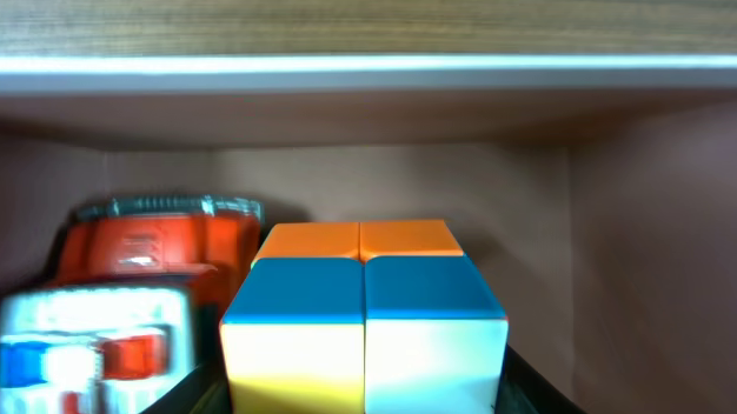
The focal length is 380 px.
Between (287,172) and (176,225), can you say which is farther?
(287,172)

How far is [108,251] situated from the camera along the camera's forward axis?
9.4 cm

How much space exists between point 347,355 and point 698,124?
0.12m

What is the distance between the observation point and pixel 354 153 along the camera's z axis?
0.15 meters

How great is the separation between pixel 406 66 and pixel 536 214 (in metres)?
0.12

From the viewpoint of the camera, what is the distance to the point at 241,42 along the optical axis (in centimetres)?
14.8

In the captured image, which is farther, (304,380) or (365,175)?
(365,175)

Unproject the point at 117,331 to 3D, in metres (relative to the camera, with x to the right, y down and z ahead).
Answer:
(-0.052, 0.026, 0.078)

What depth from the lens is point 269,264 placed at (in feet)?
0.27

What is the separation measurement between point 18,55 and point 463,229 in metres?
0.18

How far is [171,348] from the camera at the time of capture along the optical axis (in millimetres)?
79

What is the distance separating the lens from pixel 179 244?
97 mm

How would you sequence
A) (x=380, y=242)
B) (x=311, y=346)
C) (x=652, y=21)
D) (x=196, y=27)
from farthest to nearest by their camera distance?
(x=652, y=21) > (x=196, y=27) > (x=380, y=242) > (x=311, y=346)

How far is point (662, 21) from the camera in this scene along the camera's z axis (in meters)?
0.17

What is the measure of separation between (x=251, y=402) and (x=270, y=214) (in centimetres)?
8.9

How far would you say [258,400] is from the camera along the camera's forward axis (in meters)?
0.07

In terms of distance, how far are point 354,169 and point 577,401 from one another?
13.8 cm

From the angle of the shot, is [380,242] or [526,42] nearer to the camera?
[380,242]

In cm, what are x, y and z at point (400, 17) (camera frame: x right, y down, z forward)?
(1.3, -7.7, 15.5)

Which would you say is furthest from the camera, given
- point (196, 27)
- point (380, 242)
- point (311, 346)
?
point (196, 27)

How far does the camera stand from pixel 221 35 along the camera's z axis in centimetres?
14.7

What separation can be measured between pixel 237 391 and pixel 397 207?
100 millimetres

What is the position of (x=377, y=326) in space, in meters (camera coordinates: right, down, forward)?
(0.002, 0.021, 0.066)
